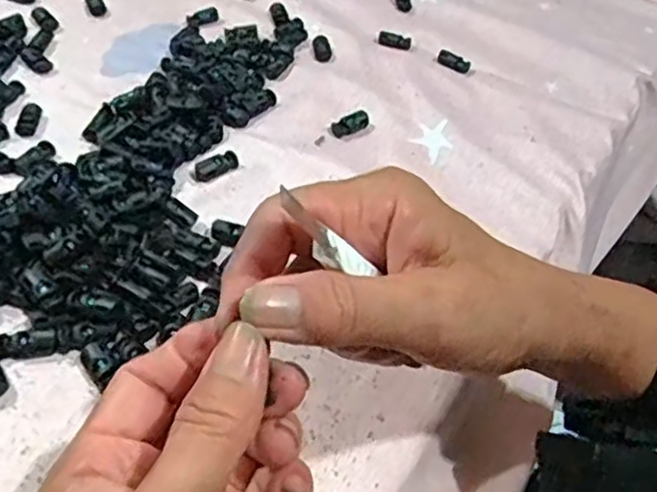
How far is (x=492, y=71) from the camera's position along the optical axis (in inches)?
20.93

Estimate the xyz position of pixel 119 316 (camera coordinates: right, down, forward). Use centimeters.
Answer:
(-10.6, 3.5, 36.8)

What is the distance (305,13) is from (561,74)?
0.724 feet

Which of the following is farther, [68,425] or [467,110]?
[467,110]

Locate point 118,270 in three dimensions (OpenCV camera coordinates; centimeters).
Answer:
(-11.2, 1.2, 38.7)

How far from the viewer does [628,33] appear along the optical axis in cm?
57.1

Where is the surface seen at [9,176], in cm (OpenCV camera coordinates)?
(-19.7, -4.4, 44.8)

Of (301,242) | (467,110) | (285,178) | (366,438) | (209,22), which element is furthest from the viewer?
(209,22)

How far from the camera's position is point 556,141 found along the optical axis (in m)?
0.466

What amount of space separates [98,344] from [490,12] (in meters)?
0.436

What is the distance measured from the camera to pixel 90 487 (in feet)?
0.669

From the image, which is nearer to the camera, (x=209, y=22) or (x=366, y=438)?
(x=366, y=438)

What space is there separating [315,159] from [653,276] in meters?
0.443

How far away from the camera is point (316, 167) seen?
45.2 cm

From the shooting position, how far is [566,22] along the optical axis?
578mm

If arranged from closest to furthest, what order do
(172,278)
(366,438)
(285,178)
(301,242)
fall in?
(301,242) → (366,438) → (172,278) → (285,178)

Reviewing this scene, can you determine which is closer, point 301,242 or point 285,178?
point 301,242

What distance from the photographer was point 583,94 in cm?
51.0

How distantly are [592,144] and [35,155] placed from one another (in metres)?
0.372

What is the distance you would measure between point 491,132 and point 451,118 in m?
0.030

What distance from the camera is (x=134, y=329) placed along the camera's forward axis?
1.194 ft

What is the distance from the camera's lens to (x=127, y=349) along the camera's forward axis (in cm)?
35.6

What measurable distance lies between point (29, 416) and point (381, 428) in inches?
6.42
